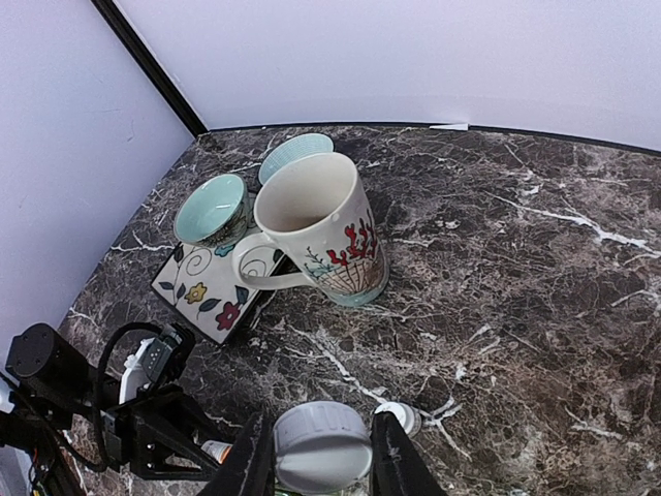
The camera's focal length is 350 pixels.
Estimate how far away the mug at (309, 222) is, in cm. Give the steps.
Physical size ≈ 10.8 cm
Opposite edges: (254, 212), (376, 236)
Apparent size = √((376 − 254)² + (236 − 212)²) = 124 px
Distance from the camera = focal length × physical size / apparent size = 350 × 10.8 / 124 = 30.5 cm
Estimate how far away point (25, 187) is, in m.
0.539
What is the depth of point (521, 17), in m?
0.305
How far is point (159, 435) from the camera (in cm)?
24.2
